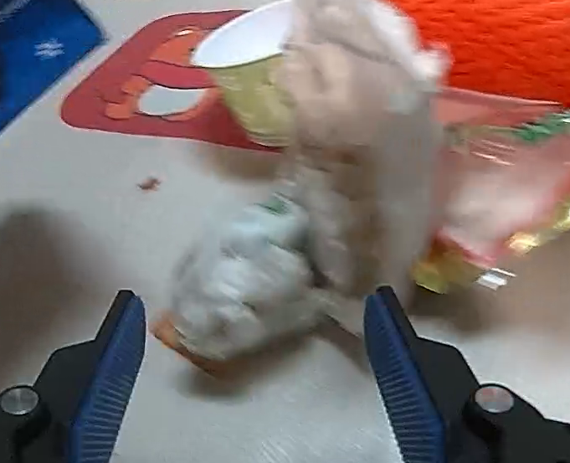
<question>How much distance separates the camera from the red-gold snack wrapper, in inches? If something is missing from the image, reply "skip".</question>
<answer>Around 6.8 in.</answer>
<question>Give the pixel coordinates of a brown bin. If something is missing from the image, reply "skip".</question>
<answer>skip</answer>
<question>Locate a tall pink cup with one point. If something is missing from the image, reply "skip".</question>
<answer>skip</answer>
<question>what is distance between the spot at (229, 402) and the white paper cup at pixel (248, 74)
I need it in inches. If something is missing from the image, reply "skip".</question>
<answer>Around 5.8 in.</answer>
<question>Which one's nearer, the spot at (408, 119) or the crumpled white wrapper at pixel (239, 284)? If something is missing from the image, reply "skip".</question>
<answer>The spot at (408, 119).</answer>
